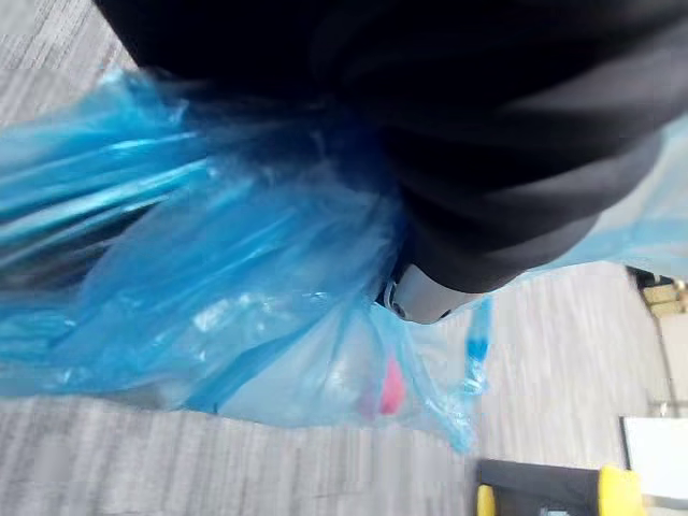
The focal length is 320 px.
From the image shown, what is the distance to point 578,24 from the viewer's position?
34mm

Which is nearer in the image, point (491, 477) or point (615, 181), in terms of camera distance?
point (615, 181)

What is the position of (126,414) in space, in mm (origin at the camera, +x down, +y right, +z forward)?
(233, -359, 521)

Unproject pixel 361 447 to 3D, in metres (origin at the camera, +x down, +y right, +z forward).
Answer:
(0.471, 0.025, 0.856)

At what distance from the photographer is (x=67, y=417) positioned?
1.552 ft

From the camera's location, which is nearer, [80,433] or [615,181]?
[615,181]

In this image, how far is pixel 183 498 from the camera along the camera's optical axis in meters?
0.56

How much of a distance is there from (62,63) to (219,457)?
2.424ft

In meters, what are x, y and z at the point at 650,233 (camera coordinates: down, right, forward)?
(-0.012, 0.105, 0.114)

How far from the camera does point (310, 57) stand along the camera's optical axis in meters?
0.06

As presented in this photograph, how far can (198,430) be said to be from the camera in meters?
0.59

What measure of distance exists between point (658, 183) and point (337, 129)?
0.334 feet

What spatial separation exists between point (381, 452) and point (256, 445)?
1.279ft

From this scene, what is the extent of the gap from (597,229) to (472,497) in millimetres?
1393

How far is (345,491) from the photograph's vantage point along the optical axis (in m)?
0.80

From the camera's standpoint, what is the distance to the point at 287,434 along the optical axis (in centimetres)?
71.6

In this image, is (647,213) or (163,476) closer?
(647,213)

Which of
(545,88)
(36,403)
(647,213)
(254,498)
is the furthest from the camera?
(254,498)

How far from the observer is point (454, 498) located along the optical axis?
1084 millimetres

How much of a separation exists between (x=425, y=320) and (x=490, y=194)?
0.06m

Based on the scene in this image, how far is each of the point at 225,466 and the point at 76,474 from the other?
22.8 cm

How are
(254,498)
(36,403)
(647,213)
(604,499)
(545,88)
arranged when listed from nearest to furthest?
(545,88), (647,213), (36,403), (254,498), (604,499)

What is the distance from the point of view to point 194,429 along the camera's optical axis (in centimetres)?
58.5
